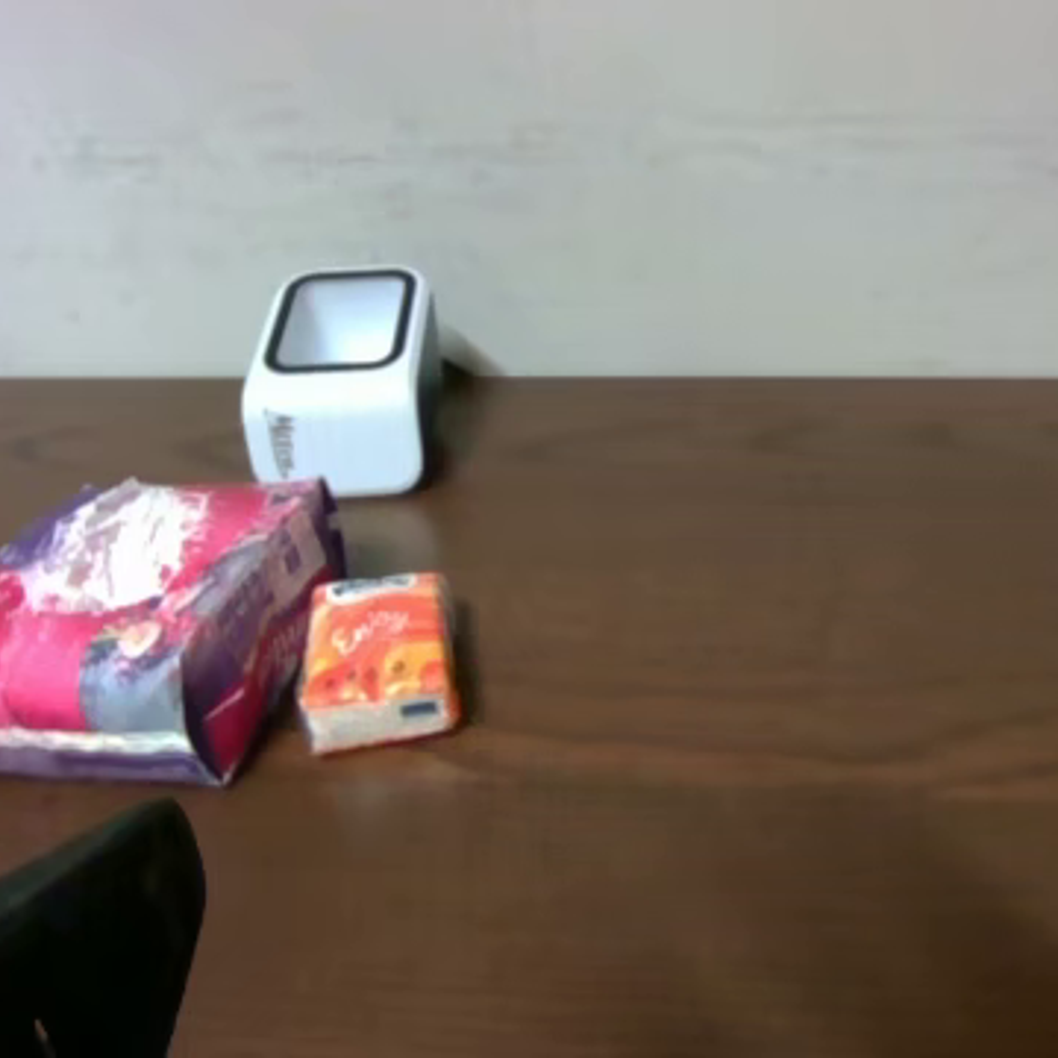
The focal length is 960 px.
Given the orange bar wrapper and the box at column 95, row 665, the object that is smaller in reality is the orange bar wrapper.
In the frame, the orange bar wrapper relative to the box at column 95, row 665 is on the right.
